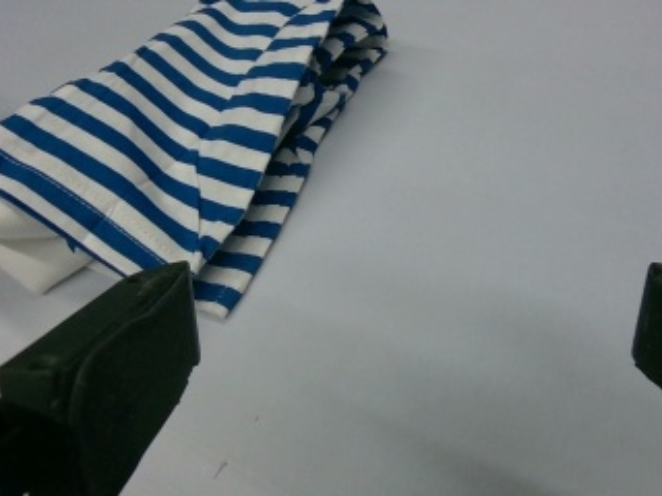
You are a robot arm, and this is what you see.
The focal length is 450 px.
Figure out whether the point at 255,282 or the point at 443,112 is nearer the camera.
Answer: The point at 255,282.
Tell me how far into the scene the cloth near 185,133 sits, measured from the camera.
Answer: About 0.236 meters.
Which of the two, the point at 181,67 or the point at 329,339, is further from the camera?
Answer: The point at 181,67.
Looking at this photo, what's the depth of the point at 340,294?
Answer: About 0.183 meters.
